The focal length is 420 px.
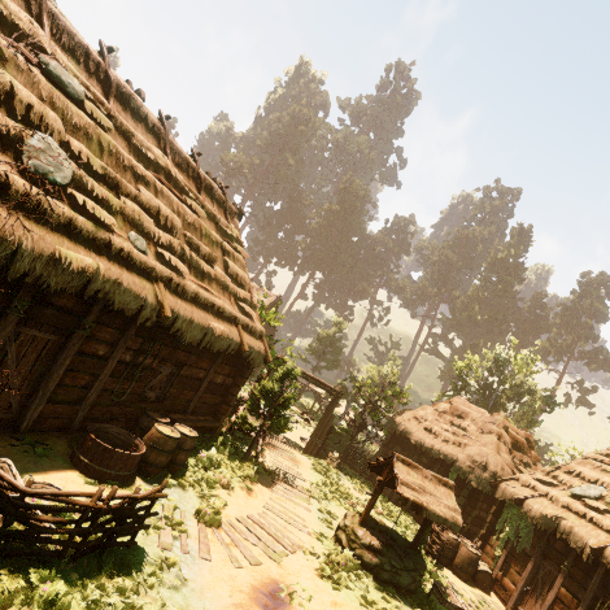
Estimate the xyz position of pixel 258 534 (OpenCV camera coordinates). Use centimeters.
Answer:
(-106, 531, 921)

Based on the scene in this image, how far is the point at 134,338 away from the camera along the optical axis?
9735 mm

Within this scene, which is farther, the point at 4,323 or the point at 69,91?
the point at 69,91

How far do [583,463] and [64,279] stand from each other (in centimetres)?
1893

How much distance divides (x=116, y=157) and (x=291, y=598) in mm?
9862

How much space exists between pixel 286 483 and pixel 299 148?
60535 mm

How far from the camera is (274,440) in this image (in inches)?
761

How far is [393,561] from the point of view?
971 cm

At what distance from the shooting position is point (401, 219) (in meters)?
70.6

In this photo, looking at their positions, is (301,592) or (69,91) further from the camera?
(69,91)

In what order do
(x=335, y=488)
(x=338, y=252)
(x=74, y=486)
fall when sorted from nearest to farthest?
1. (x=74, y=486)
2. (x=335, y=488)
3. (x=338, y=252)

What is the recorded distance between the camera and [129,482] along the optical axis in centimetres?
847

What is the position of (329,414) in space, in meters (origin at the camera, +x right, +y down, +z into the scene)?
(1.23, 5.54, 20.36)

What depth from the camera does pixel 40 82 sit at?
8.04m

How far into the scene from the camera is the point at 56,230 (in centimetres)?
729

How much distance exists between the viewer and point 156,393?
11.1 m

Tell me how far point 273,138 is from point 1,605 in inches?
2707

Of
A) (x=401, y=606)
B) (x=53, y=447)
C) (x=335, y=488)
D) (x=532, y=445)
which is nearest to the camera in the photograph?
(x=53, y=447)

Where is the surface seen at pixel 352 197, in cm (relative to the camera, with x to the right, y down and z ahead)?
(721, -1575, 6357)

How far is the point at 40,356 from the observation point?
8.06 m

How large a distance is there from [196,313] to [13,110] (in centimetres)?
535

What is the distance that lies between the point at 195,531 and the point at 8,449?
370 centimetres

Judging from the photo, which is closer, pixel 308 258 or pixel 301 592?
pixel 301 592
